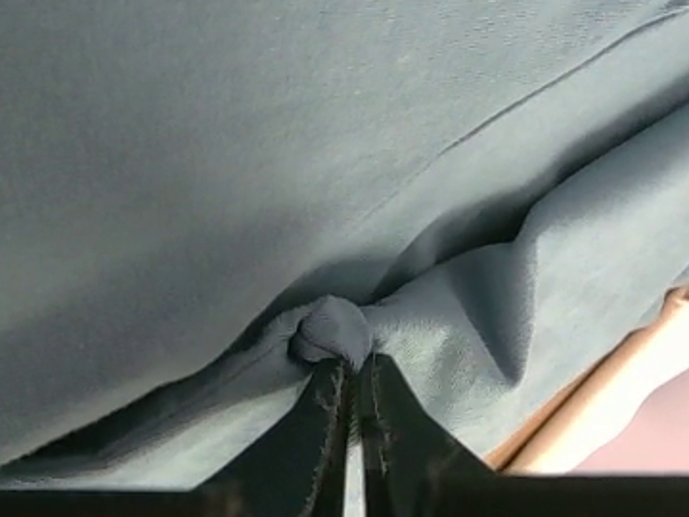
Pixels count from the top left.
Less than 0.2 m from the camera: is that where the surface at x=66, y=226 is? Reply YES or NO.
YES
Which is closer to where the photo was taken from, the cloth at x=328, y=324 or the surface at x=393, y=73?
The surface at x=393, y=73 sits closer.
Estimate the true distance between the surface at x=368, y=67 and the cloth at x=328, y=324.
Roughly 0.051 m.
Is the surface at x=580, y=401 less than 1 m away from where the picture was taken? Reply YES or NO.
YES
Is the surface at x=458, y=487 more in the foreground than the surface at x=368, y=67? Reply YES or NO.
YES
